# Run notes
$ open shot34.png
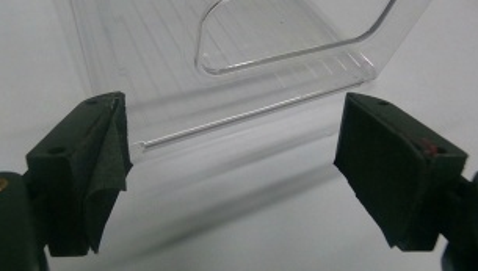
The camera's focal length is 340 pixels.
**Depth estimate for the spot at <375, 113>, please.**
Approximately 0.095 metres.

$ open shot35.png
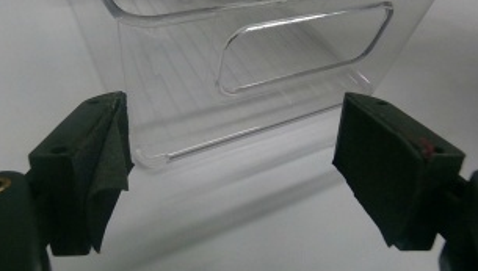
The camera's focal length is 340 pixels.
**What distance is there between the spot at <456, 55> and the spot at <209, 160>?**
Approximately 0.220 metres.

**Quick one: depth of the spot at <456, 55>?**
Approximately 0.270 metres.

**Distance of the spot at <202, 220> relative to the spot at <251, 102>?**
Approximately 0.078 metres.

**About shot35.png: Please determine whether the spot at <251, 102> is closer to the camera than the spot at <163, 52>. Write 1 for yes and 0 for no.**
0

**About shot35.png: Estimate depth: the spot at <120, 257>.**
Approximately 0.132 metres.

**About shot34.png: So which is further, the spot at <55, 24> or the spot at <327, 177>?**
The spot at <55, 24>.

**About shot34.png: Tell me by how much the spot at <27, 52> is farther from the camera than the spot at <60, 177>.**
Approximately 0.094 metres.

